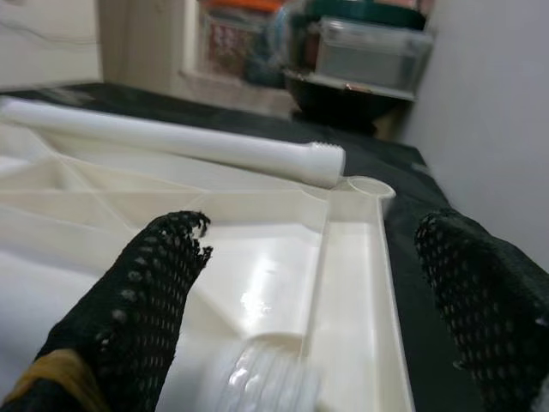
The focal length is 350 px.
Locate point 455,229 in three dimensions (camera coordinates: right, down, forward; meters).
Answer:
(0.044, 0.007, 0.084)

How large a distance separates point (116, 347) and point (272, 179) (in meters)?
0.320

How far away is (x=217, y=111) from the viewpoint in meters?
0.777

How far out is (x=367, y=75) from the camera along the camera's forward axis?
0.870 m

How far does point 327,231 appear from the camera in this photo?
0.341m

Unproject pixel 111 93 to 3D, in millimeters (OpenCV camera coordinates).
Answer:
(-356, -237, 752)

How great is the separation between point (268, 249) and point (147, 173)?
0.164 m

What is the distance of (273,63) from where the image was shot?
3.976ft

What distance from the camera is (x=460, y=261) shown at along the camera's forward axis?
80 mm

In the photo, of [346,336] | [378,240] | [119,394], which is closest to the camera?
[119,394]

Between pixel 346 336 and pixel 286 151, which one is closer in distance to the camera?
pixel 346 336

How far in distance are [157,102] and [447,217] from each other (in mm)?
766

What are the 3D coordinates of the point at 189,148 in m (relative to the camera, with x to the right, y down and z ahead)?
(-0.094, -0.060, 0.383)

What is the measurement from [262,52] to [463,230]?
123.8 cm

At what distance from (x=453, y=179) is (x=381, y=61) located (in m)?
0.440

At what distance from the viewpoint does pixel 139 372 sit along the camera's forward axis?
0.063 m

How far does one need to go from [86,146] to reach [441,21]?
79.4 cm

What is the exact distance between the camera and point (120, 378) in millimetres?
58

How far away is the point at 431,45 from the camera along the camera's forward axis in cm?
81.4

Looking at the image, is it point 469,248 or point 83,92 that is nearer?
point 469,248

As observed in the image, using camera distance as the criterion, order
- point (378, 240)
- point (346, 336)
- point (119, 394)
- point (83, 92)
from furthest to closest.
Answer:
point (83, 92) > point (378, 240) > point (346, 336) > point (119, 394)

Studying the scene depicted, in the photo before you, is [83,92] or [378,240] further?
[83,92]

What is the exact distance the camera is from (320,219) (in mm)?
347
